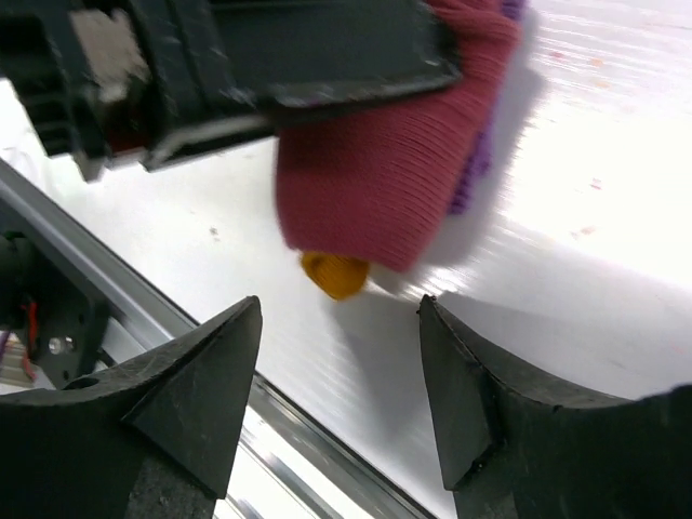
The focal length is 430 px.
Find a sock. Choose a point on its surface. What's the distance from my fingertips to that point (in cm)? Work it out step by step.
Where the fingertips would meet: pixel (339, 310), depth: about 14.9 cm
Sock: pixel (366, 178), depth: about 10.9 cm
Forward = object depth - fingertip depth = 10.9 - 14.9 = -4.0 cm
Right of the fingertips: about 0.8 cm
Down from the fingertips: about -3.8 cm
Total distance = sqrt(forward^2 + right^2 + down^2) = sqrt((-4.0)^2 + 0.8^2 + (-3.8)^2) = 5.6 cm
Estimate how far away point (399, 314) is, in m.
0.157
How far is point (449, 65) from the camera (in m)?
0.109
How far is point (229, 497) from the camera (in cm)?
19.8
